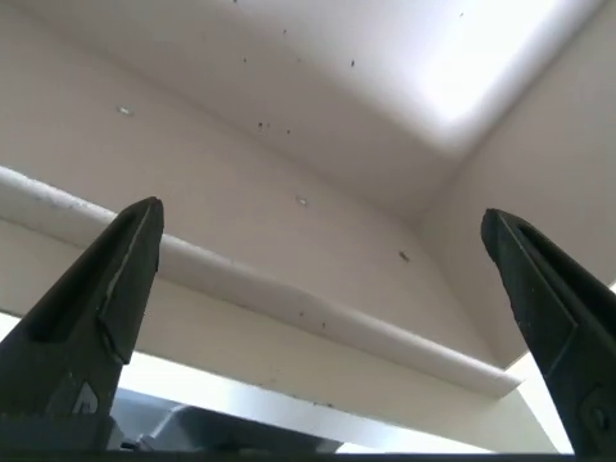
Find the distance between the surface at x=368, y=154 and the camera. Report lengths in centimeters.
~28 cm.
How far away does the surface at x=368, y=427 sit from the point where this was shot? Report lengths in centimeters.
~16 cm.
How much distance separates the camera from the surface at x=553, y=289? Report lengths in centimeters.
~9 cm.
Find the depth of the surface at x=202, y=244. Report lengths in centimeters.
~16 cm.
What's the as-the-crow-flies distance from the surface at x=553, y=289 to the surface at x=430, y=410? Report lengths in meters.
~0.11 m.
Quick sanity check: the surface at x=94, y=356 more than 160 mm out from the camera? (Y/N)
N.
